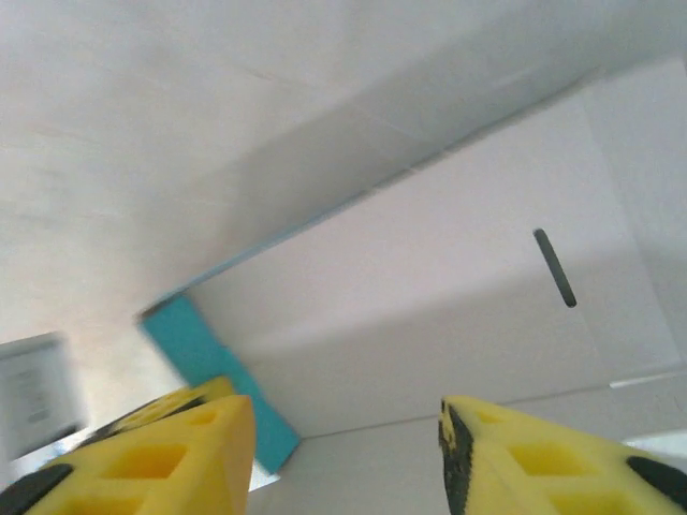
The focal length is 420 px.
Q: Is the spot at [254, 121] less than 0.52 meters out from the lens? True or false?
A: true
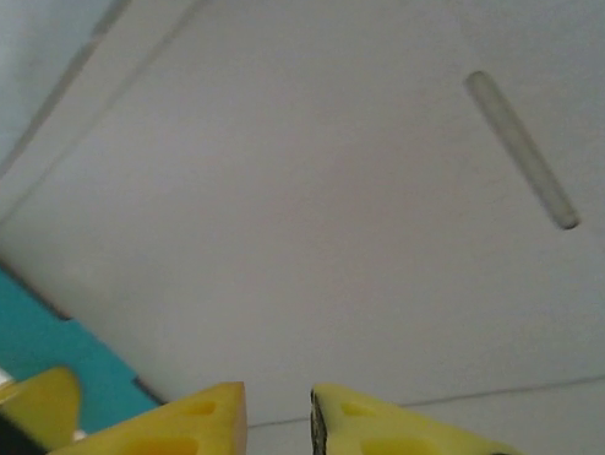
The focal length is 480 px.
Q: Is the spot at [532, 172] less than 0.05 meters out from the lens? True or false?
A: false
